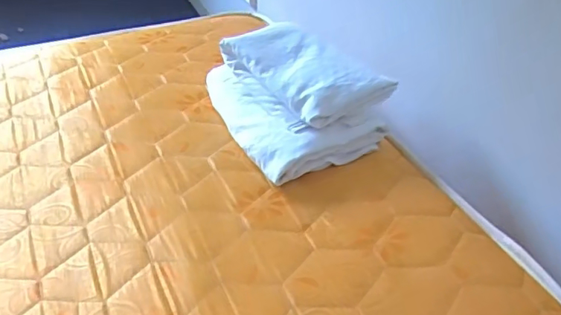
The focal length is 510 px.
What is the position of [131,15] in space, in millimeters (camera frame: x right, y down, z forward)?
(-675, -641, 2314)

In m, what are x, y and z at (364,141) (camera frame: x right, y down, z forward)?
(0.153, -0.029, 0.926)

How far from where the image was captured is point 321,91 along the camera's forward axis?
35.10 inches

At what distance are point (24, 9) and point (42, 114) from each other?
1531 millimetres

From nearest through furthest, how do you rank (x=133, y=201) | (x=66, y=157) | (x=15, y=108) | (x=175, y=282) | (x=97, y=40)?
(x=175, y=282), (x=133, y=201), (x=66, y=157), (x=15, y=108), (x=97, y=40)

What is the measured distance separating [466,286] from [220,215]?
37.7 cm

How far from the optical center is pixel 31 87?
1.072 m

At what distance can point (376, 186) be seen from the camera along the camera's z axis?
861mm

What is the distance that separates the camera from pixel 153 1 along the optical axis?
89.22 inches

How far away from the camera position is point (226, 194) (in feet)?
2.782

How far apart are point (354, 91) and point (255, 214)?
28.7 centimetres

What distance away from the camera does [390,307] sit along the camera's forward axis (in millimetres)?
696

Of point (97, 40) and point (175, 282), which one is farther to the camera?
point (97, 40)

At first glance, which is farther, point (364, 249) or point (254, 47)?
point (254, 47)

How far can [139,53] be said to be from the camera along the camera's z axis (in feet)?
3.929

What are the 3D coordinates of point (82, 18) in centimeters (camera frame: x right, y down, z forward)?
(-88.9, -62.5, 230.2)

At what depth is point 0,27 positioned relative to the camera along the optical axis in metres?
2.221

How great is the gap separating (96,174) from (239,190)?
0.822 feet

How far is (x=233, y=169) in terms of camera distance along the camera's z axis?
894mm

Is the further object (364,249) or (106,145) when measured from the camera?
(106,145)

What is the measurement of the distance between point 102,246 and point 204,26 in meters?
0.716

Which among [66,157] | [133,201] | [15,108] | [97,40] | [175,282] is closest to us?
[175,282]

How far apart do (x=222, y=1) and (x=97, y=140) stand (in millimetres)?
1410
